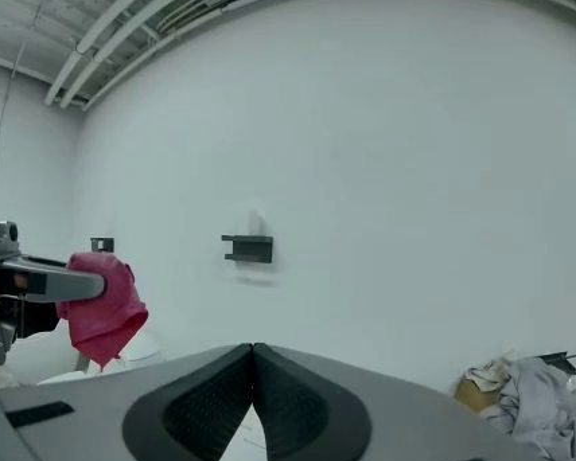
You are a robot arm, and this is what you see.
Depth difference? the spot at x=347, y=92 vs. the spot at x=431, y=250.
[a] 21 centimeters
[b] 75 centimeters
[c] 40 centimeters
[d] 11 centimeters
[d] 11 centimeters
How far away from the viewer does the spot at x=108, y=159 sit?
[a] 114 centimeters
[b] 251 centimeters
[c] 169 centimeters
[a] 114 centimeters
Find the depth of the spot at x=322, y=257.
[a] 67 centimeters
[b] 126 centimeters
[c] 236 centimeters
[d] 36 centimeters
[a] 67 centimeters
